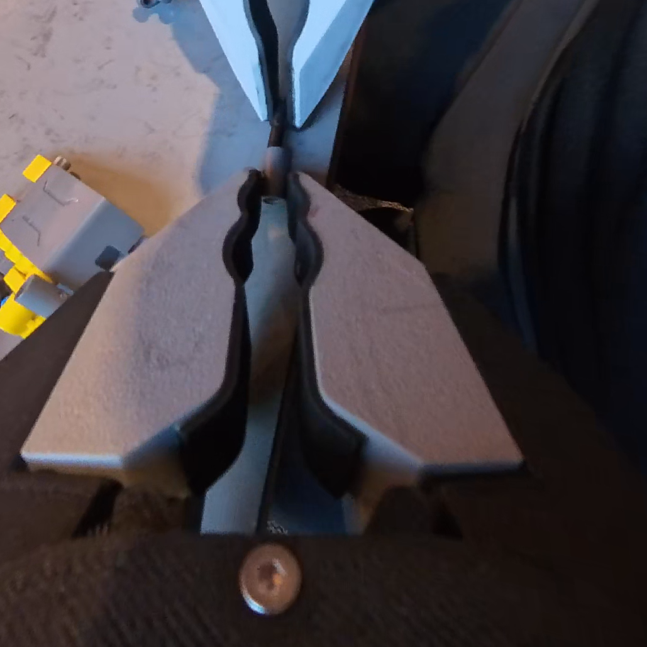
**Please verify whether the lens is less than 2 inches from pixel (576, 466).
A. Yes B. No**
B

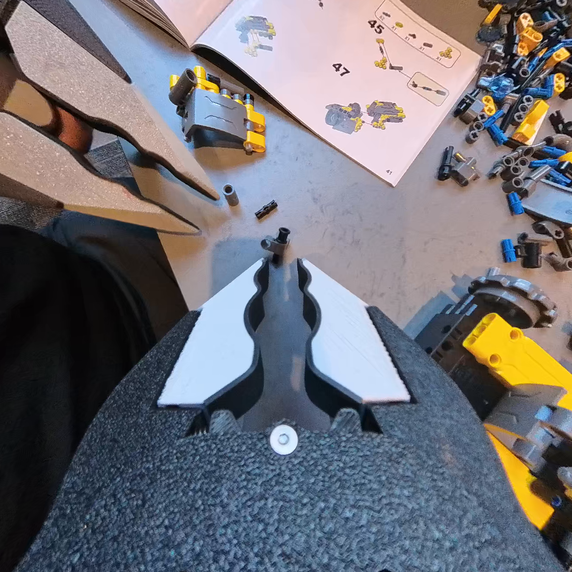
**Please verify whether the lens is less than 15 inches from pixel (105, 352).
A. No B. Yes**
B

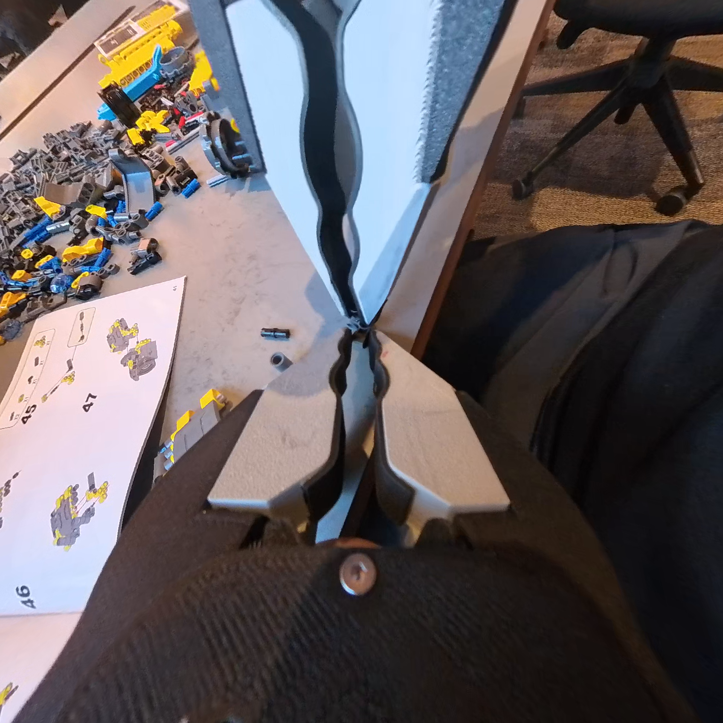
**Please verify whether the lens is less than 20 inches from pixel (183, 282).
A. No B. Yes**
B

